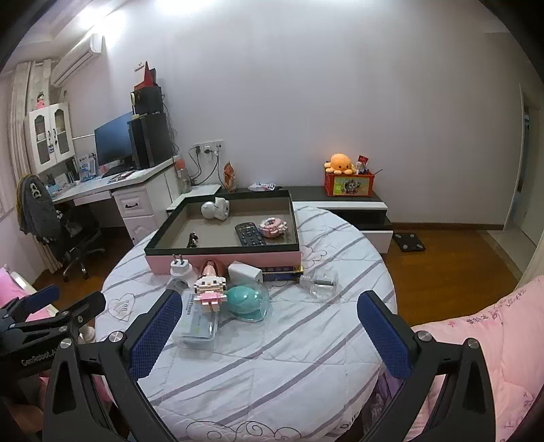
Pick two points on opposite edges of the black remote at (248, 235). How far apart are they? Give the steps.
True size ≈ 4.5 cm
Endpoints: (239, 240), (259, 231)
Size in pixels = √((259 - 239)² + (240 - 231)²) = 22 px
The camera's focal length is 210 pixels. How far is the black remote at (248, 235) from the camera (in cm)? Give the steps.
Distance from the camera = focal length × true size / size in pixels = 210 × 4.5 / 22 = 43.0 cm
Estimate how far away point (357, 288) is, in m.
0.302
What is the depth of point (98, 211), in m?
1.855
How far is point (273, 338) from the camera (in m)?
0.246
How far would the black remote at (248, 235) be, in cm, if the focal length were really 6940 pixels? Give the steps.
Distance from the camera = focal length × true size / size in pixels = 6940 × 4.5 / 22 = 1419.5 cm
